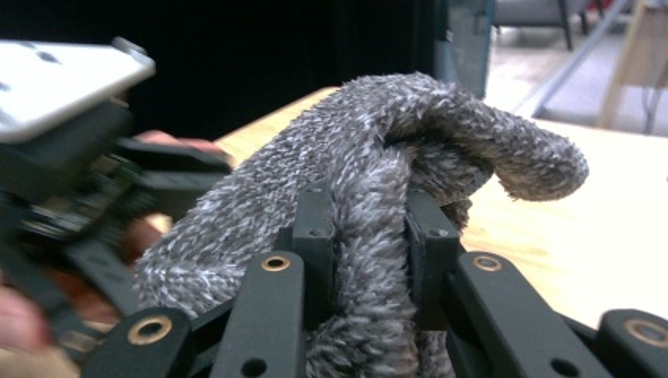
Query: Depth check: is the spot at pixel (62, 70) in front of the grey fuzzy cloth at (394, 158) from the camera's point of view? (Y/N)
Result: N.
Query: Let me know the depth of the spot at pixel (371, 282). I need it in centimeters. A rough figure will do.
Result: Estimated at 8 centimeters.
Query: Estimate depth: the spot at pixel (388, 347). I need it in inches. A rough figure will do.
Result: Depth: 3 inches.
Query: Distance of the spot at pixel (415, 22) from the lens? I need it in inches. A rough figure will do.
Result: I'd estimate 51 inches.
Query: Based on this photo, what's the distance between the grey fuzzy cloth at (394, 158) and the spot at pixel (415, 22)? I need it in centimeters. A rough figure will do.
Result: Roughly 138 centimeters.
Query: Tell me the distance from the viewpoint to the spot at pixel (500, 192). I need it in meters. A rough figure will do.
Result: 0.34 meters or so.
